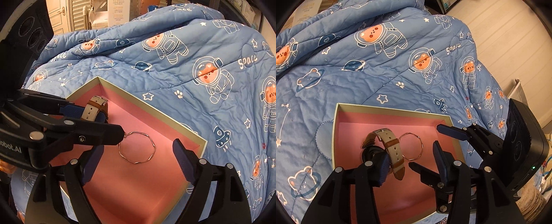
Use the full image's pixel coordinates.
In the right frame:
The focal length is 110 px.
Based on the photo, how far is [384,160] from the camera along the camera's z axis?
0.275ft

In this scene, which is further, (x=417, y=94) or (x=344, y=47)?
(x=417, y=94)

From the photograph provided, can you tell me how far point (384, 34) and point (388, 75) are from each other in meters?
0.10

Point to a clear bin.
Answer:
(517, 89)

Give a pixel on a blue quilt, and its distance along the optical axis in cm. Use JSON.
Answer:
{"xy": [379, 68], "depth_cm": 21.5}

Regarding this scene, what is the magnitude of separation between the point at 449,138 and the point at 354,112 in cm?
17.4

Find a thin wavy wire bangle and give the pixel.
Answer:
(422,146)

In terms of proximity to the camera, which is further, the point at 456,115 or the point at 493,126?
the point at 493,126

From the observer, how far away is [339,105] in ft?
0.33

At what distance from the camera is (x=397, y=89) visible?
0.23 meters

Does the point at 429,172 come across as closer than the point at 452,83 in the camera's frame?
Yes

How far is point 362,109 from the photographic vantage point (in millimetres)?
120

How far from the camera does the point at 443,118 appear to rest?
0.684 feet

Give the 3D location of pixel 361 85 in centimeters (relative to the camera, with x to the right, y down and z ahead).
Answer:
(-10.0, -5.8, 18.0)

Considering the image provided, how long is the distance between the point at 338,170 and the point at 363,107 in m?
0.08

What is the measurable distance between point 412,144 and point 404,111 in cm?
6.8

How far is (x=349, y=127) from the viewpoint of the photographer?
13.5 cm

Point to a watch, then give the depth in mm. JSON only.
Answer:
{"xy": [395, 151], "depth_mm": 97}

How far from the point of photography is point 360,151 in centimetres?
12.8

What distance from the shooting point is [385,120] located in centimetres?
15.9

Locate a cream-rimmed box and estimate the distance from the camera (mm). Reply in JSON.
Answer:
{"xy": [388, 109], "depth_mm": 134}

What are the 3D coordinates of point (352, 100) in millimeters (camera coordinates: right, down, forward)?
(-103, -26, 156)
